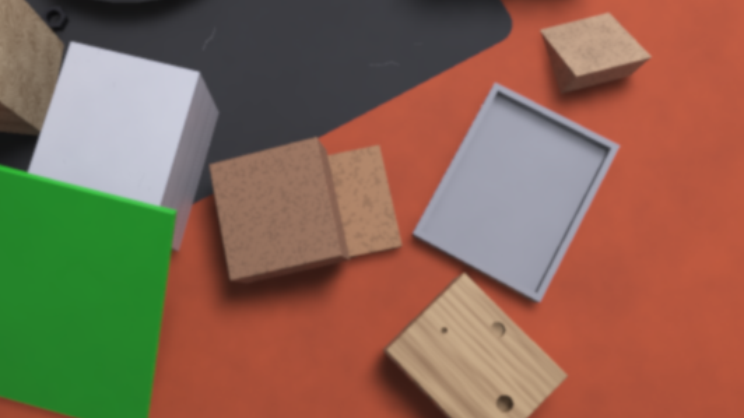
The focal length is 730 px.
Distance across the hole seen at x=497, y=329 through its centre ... 1 cm
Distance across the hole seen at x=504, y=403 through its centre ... 1 cm
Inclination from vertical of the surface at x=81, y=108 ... 90°
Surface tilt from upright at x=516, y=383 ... 90°
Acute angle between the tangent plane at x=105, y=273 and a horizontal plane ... 33°
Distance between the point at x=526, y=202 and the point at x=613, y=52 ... 12 cm
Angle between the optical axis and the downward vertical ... 11°
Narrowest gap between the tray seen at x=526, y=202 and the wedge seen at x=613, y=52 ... 2 cm
